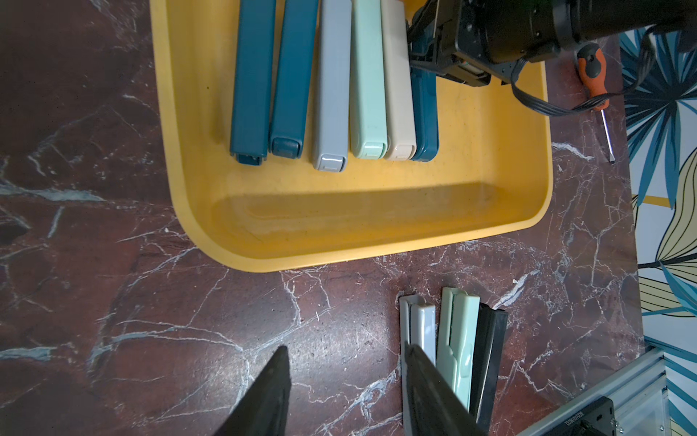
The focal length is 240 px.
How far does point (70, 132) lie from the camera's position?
0.18 meters

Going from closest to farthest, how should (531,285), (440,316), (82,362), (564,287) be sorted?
(82,362) < (440,316) < (531,285) < (564,287)

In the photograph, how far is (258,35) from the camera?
0.625ft

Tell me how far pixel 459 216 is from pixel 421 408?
249mm

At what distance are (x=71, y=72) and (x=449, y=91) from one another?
0.35 meters

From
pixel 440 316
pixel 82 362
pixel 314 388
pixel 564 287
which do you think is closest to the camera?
pixel 82 362

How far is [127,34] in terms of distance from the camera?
0.621 feet

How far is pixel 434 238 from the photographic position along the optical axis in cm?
20.4

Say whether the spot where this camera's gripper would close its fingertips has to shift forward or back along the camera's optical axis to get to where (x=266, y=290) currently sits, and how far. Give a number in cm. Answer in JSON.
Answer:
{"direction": "forward", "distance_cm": 12.7}

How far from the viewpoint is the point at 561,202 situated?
1.285ft

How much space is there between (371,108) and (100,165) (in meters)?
0.22

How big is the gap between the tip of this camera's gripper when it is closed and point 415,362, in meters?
0.03

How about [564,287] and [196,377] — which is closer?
[196,377]

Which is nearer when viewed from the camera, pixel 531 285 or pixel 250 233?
pixel 250 233

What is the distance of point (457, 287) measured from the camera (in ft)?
1.01

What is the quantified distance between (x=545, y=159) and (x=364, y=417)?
324mm

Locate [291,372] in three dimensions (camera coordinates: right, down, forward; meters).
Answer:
(-0.053, 0.137, 0.229)

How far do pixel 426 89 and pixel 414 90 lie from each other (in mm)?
12

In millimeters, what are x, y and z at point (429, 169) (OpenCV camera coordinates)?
(98, -53, 290)

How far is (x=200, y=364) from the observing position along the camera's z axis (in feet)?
0.66

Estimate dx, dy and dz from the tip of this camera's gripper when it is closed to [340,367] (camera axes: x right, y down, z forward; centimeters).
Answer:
(-0.7, 9.2, 15.1)

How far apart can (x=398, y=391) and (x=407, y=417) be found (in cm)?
2.7

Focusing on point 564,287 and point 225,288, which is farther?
point 564,287

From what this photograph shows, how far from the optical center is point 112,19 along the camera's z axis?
0.611 feet

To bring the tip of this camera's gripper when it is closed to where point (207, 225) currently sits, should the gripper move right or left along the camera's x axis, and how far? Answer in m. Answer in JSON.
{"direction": "left", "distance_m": 0.090}

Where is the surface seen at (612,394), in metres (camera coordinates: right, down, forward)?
(0.465, 0.291, 0.426)

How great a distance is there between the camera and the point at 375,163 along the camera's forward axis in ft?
0.86
